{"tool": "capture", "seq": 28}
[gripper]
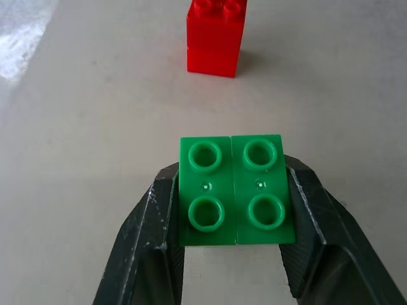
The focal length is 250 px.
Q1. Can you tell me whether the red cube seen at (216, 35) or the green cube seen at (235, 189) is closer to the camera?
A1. The green cube

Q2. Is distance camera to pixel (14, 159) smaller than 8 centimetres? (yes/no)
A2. No

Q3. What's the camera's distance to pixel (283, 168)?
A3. 8 centimetres

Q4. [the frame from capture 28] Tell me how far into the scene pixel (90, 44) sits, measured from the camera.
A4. 17 centimetres

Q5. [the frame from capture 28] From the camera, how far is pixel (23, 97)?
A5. 15 centimetres

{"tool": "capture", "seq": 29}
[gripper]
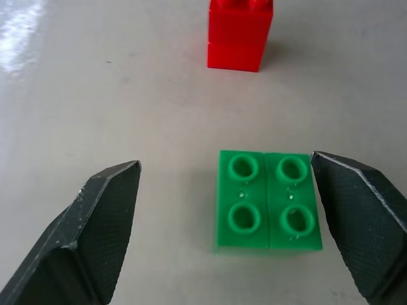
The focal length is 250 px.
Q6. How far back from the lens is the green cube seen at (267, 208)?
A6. 8 centimetres

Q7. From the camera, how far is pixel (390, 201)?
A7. 6 centimetres

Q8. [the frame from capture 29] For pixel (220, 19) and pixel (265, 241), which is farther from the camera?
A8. Pixel (220, 19)

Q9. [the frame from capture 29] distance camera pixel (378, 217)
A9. 6 centimetres

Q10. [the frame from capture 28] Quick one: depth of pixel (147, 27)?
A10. 18 centimetres

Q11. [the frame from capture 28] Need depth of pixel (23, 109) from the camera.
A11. 14 centimetres

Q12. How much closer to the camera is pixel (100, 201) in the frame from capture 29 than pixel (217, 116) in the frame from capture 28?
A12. 8 centimetres

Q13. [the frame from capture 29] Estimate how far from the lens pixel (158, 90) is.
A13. 14 centimetres

